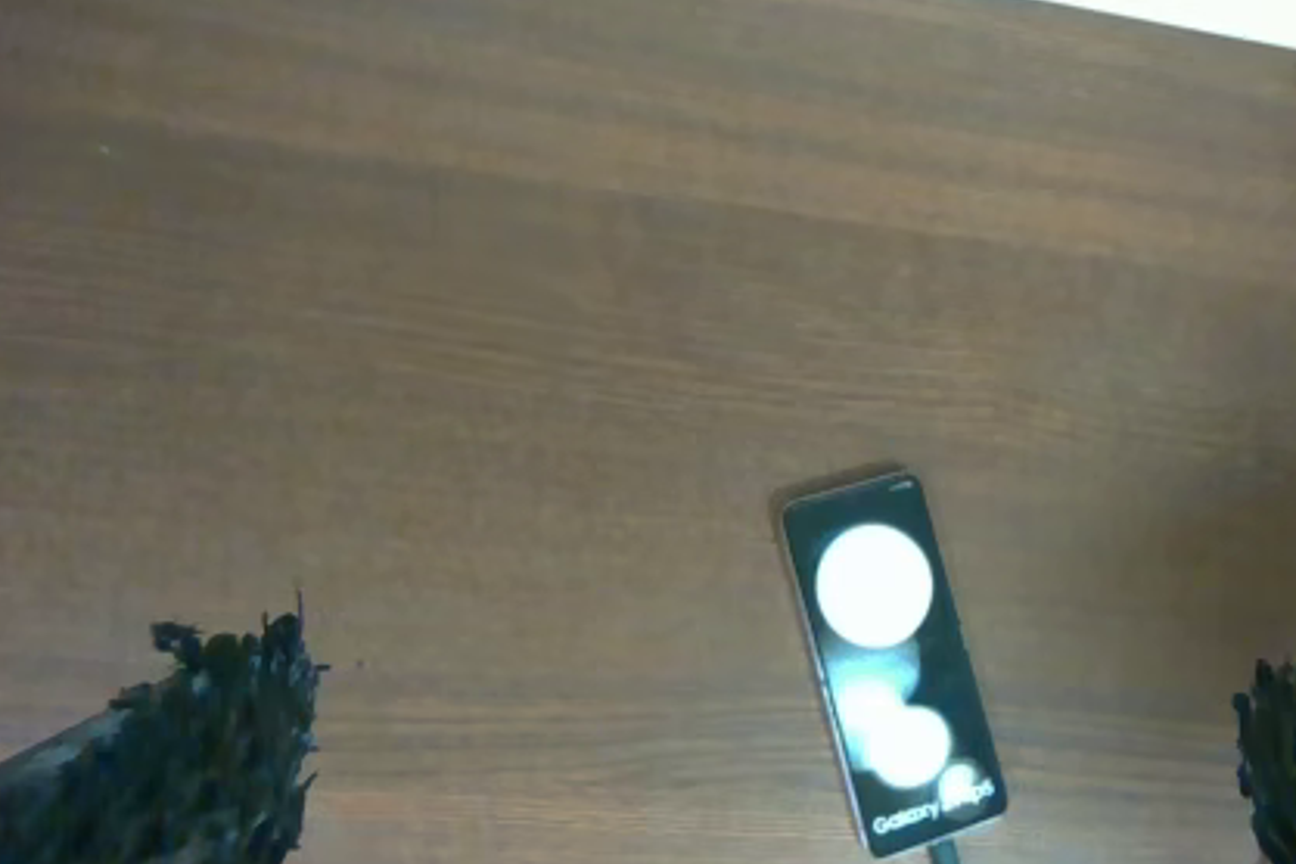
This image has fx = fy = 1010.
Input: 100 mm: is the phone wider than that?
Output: No.
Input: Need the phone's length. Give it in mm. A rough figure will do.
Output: 165
